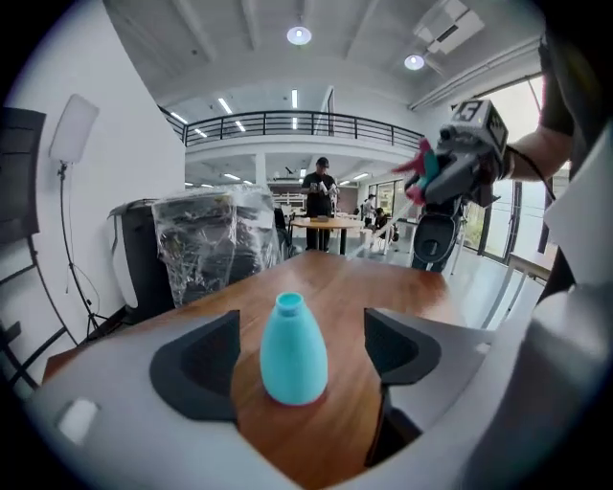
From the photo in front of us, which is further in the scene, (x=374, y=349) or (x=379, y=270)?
(x=379, y=270)

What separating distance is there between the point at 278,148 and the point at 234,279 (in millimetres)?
3796

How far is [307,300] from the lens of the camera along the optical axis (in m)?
0.330

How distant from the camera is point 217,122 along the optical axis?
9.911ft

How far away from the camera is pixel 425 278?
39.9 centimetres

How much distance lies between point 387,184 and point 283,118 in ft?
12.995

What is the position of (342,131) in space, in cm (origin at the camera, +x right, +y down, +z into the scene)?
(104.5, -308.9, 341.7)

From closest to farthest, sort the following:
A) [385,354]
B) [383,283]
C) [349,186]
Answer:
[385,354]
[383,283]
[349,186]

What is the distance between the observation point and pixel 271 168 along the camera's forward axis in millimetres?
4242

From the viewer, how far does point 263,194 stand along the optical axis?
2.145 feet

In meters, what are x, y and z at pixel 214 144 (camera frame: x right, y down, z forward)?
(-2.453, -2.607, 3.088)

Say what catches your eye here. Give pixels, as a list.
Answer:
- spray bottle (292,351)

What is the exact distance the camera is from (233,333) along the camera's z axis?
67mm

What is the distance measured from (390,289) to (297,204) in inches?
161.75

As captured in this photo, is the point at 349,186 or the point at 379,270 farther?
the point at 349,186

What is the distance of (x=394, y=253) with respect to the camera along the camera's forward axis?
279.7 cm

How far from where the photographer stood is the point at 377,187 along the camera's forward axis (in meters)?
4.689

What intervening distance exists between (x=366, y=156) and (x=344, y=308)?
431.4 centimetres
